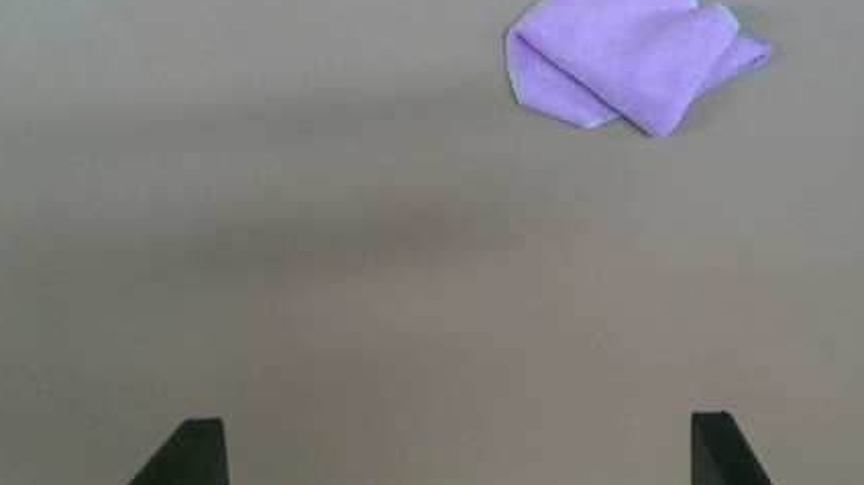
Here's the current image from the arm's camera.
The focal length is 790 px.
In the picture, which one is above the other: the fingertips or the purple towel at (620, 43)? The purple towel at (620, 43).
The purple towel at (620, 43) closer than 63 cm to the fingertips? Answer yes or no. Yes.
